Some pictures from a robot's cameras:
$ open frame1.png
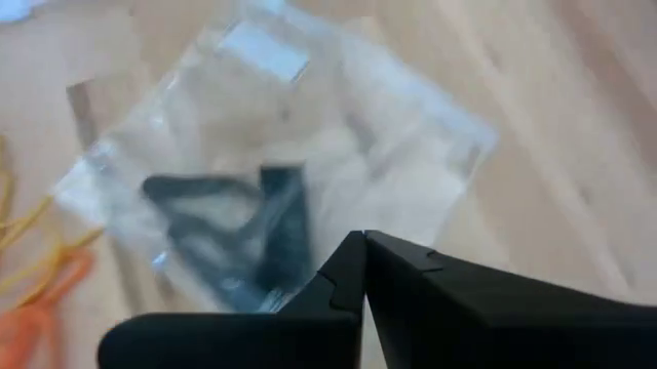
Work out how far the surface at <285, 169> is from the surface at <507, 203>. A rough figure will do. 12 centimetres.
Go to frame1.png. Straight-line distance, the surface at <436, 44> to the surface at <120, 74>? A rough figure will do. 18 centimetres.
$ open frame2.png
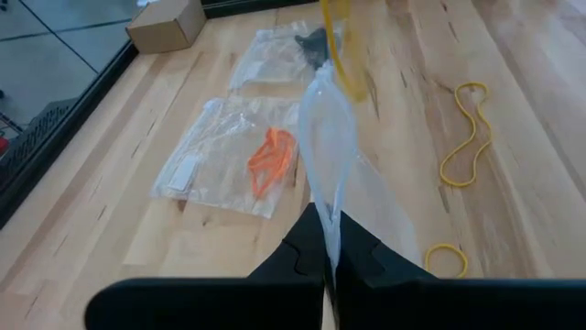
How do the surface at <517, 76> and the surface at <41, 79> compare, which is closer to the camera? The surface at <517, 76>.
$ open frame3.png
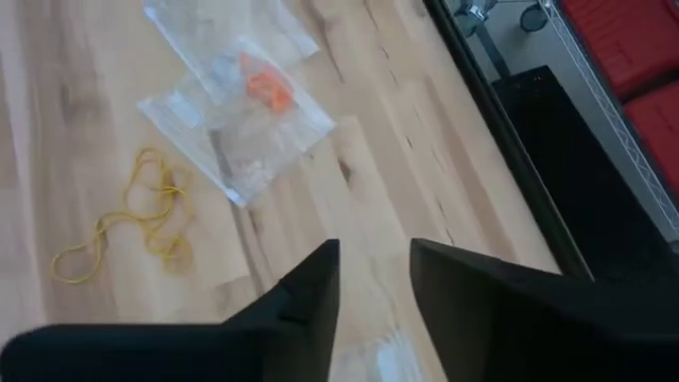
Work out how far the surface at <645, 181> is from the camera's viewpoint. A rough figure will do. 101 centimetres.
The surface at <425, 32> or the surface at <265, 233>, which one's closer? The surface at <265, 233>.
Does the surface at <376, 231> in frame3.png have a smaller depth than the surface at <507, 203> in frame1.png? No.
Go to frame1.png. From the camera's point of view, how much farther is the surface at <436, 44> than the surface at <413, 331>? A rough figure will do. 13 centimetres.
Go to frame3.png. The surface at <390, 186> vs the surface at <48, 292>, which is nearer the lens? The surface at <48, 292>.
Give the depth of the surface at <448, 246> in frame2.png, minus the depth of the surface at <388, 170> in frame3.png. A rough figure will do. -19 centimetres.
